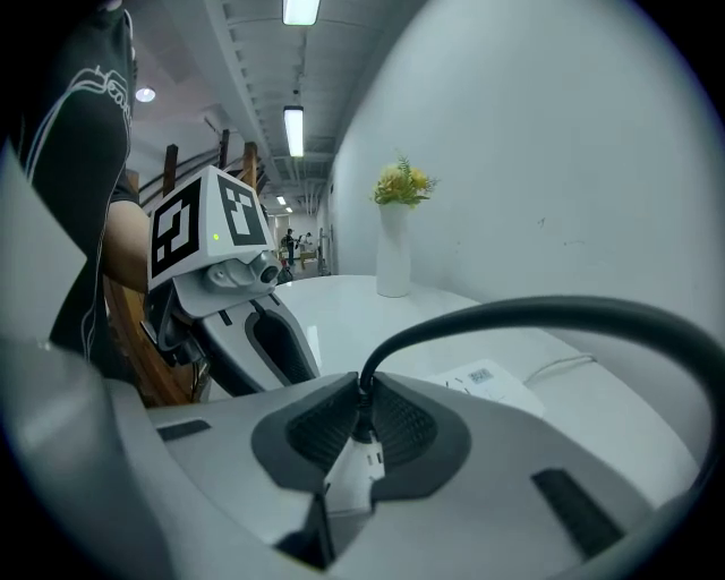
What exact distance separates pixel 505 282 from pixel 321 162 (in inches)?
143.81

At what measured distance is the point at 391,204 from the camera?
35.9cm

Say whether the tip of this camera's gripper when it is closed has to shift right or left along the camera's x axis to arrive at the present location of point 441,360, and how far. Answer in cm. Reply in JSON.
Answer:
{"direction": "right", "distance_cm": 11.0}

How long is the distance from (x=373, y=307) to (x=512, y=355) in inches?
11.11

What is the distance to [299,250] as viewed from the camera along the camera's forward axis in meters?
3.76

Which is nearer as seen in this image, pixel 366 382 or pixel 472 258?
pixel 366 382

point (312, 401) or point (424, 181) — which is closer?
point (312, 401)

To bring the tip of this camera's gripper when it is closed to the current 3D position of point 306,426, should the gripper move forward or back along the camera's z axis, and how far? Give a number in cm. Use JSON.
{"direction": "back", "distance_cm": 5.1}

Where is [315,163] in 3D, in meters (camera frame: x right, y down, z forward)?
(-0.982, -2.471, 2.836)

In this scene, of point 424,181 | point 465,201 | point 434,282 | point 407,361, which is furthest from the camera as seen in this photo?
point 434,282

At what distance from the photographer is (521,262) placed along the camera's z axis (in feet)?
0.96

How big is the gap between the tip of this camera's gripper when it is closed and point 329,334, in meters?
0.19

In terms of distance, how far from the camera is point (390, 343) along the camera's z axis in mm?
82

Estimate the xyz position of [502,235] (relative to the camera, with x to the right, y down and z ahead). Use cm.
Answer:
(32.6, -12.9, 33.1)

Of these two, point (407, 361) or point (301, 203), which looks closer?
point (407, 361)

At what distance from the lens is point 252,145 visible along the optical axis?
1.71m

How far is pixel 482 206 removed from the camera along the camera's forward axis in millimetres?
373

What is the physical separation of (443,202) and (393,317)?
1.449 ft

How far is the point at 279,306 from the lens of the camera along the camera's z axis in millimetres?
159

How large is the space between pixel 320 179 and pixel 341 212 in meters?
1.92

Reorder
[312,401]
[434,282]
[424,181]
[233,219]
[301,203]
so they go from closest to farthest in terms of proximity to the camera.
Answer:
[312,401], [233,219], [424,181], [434,282], [301,203]

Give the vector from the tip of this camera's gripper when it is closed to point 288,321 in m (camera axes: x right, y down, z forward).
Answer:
(-0.069, -0.021, 0.051)

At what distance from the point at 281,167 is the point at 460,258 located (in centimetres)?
390.2

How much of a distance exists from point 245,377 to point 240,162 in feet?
9.54

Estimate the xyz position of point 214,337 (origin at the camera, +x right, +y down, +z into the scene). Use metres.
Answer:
(-0.087, 0.028, 0.077)

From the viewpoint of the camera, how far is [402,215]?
14.96 inches

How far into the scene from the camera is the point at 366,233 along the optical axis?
133.4 centimetres
